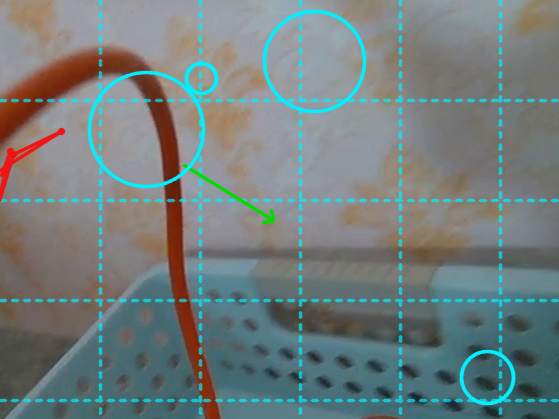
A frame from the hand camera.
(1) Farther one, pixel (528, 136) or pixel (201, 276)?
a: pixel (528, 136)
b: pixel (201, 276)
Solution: b
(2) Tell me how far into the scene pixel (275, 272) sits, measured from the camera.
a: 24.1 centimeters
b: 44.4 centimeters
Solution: a
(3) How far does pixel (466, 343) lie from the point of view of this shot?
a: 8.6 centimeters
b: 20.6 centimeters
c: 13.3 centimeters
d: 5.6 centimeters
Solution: b
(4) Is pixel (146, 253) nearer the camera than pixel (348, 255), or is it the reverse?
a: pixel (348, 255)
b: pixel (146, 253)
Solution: a
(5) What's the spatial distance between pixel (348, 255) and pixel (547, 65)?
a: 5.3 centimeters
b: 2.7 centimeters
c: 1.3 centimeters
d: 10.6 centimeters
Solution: d
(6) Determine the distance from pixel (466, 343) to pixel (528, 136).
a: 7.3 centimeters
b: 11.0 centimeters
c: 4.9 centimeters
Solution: a
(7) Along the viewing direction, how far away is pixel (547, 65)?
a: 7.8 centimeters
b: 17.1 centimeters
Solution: b
